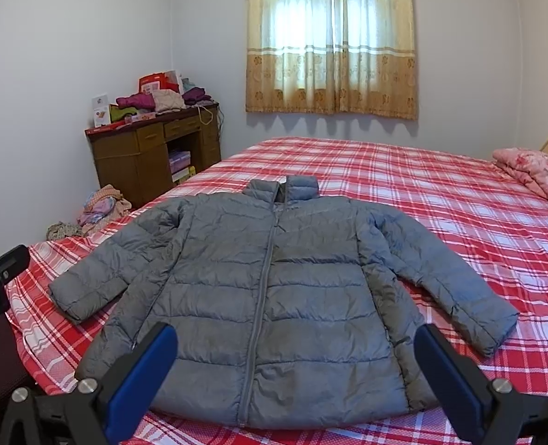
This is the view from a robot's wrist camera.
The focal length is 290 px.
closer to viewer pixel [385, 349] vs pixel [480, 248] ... Pixel [385, 349].
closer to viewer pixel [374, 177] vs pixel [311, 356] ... Pixel [311, 356].
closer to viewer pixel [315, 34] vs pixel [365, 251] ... Pixel [365, 251].
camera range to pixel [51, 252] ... 57.1 centimeters.
